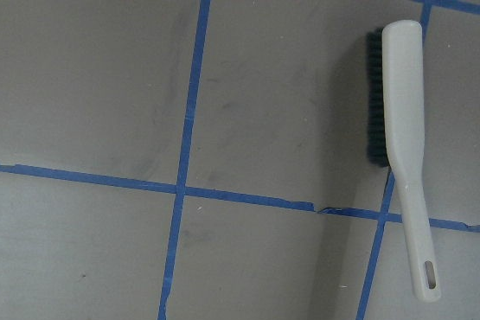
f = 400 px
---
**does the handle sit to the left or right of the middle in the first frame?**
right

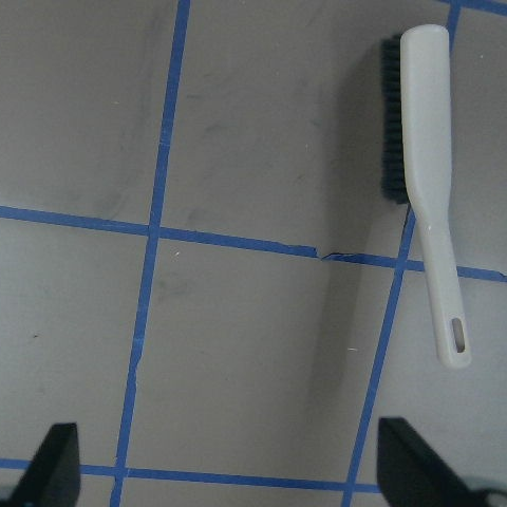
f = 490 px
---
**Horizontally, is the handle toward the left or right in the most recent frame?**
right

